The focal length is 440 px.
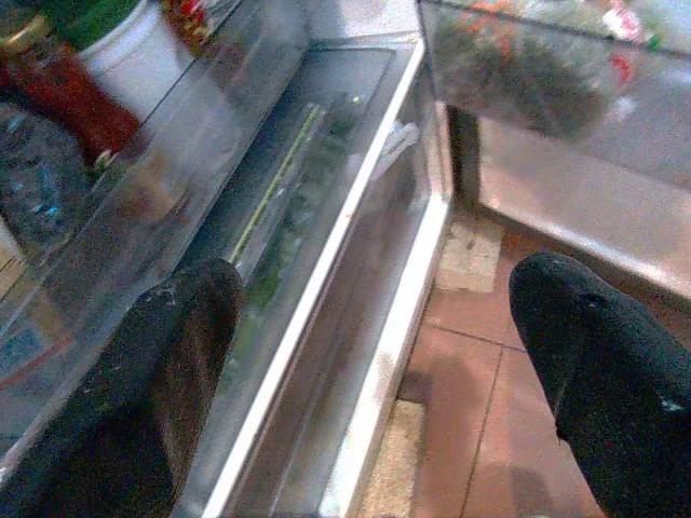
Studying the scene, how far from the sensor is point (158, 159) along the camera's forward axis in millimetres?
350

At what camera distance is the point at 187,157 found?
0.38 metres

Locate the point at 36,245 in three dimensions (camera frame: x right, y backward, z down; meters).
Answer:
(-0.199, -0.275, -0.008)

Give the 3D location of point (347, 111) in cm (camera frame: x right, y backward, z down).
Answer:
(-0.2, -47.1, -15.8)

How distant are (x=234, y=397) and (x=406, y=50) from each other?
0.40 meters

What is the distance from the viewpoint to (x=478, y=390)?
66.8cm

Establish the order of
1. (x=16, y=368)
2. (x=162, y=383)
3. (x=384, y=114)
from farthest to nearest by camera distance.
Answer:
(x=384, y=114) > (x=16, y=368) > (x=162, y=383)

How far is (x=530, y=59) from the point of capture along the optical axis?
12.40 inches

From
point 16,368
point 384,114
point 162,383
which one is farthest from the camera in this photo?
point 384,114

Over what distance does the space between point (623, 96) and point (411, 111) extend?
0.20 m

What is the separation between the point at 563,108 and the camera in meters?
0.34

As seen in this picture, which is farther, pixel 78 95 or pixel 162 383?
pixel 78 95

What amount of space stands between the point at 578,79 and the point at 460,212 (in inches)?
17.57

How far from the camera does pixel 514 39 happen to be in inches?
12.08

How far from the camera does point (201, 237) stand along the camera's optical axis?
407 millimetres

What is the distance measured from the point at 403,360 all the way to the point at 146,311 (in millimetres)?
574

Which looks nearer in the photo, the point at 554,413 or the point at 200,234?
the point at 554,413

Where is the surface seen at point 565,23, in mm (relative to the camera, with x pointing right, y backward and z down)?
(147, -294, -160)

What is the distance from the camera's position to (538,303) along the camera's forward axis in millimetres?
88

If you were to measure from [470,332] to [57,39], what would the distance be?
2.090 feet

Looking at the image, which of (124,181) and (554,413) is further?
(124,181)

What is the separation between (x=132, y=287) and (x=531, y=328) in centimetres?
33.9

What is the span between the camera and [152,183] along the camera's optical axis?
1.148ft
